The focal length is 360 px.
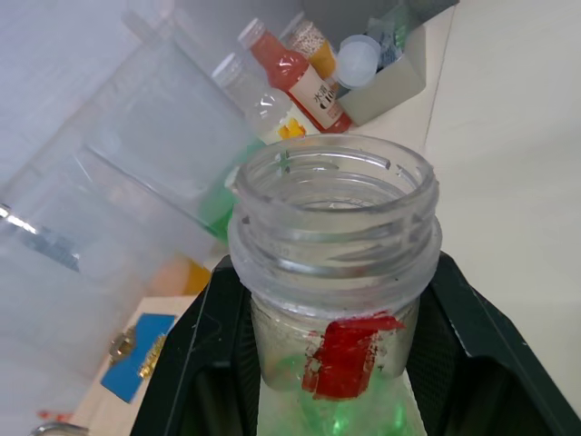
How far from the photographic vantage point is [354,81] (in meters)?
0.445

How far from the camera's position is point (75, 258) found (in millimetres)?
326

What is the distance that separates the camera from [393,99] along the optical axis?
0.468 m

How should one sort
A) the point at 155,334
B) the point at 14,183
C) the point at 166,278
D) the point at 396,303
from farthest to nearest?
the point at 14,183
the point at 166,278
the point at 155,334
the point at 396,303

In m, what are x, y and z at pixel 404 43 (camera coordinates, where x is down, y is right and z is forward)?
(-0.222, 0.143, 0.450)

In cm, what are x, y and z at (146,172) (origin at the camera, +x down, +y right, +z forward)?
(-5.1, -15.7, 39.1)

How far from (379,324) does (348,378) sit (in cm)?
1.2

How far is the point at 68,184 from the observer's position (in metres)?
0.348

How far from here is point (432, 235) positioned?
63mm

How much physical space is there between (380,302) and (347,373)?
0.61 inches

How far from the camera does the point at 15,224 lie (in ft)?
0.991

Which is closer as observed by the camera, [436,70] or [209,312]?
[209,312]

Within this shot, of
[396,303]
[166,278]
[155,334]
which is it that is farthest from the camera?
[166,278]

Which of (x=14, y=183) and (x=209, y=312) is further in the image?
(x=14, y=183)

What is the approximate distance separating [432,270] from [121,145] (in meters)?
0.383

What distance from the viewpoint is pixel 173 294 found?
371 mm

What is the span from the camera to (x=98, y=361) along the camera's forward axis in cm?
33.7

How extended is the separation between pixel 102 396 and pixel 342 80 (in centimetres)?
40.9

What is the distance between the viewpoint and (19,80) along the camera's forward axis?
0.529 meters

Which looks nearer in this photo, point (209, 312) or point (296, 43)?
point (209, 312)

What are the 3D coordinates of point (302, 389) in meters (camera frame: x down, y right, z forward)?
(0.033, 0.002, 0.069)

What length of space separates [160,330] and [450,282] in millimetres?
239

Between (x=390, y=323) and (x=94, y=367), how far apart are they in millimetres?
364
